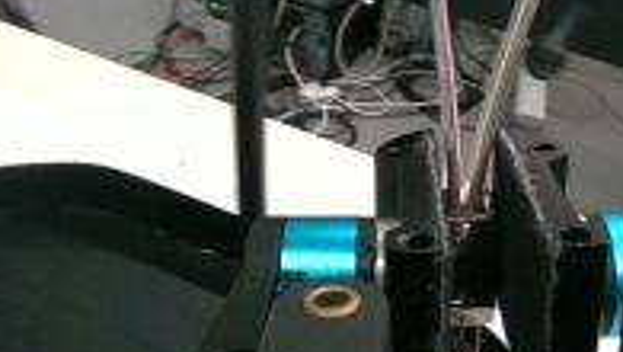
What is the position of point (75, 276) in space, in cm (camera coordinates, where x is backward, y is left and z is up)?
(-32.4, 10.4, -4.5)

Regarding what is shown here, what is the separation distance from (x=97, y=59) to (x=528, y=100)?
1346mm

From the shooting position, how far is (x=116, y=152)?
0.394 m

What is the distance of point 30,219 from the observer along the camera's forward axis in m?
0.347

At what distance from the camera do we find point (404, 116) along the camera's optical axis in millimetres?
1594

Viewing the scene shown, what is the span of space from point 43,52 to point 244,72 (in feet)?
1.011

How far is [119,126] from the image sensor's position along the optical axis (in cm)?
43.7

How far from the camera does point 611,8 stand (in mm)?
157

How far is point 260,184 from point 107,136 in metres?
0.163

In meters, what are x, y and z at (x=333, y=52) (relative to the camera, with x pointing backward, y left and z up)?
(-1.653, -0.057, 0.292)

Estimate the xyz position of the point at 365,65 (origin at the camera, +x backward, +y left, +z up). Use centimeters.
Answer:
(-172.3, -13.9, 27.4)

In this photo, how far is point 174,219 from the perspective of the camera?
1.099 feet

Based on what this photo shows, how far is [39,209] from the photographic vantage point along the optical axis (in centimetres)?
34.8

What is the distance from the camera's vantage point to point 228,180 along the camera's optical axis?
39.9 centimetres

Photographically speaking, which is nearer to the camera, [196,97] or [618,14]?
[618,14]

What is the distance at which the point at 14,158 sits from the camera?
383 millimetres

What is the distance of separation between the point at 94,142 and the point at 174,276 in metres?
0.113

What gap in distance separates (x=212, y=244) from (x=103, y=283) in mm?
50
